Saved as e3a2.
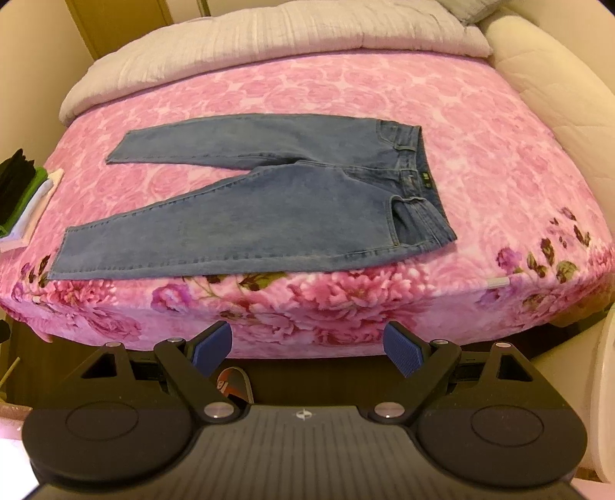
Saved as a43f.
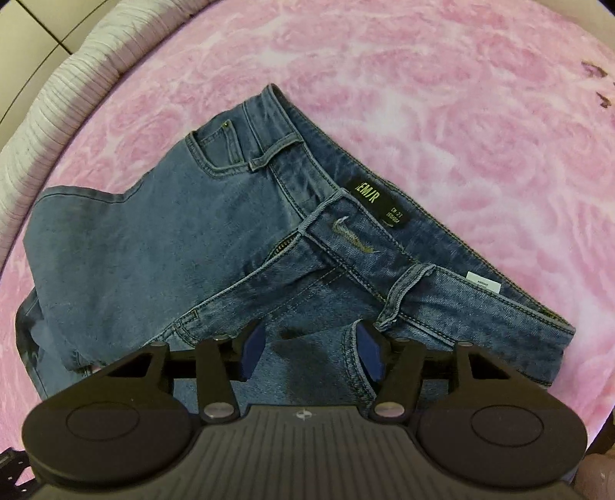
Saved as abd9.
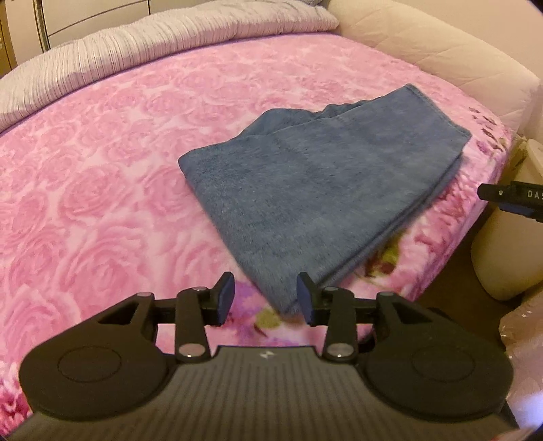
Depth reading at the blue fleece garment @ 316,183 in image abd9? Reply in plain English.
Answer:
28.4 centimetres or so.
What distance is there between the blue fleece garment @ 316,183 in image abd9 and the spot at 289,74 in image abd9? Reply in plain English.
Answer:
Roughly 43.3 centimetres.
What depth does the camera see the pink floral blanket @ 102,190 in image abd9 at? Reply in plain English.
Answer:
About 29.6 centimetres from the camera.
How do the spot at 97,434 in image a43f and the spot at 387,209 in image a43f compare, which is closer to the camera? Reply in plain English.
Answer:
The spot at 97,434 in image a43f, I think.
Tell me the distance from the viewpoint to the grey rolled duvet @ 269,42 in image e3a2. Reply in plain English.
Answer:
About 80.4 centimetres.
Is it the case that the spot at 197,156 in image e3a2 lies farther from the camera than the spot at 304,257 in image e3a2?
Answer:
Yes
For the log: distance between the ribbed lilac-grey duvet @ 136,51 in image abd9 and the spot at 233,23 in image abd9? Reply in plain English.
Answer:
About 36.7 centimetres, straight-line.
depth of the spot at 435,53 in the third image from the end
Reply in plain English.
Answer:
Estimated at 81.6 centimetres.
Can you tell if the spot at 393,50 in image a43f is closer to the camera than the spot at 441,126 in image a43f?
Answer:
No
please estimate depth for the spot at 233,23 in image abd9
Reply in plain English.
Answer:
About 72.6 centimetres.
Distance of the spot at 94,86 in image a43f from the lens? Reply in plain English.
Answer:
Maybe 42.4 centimetres.
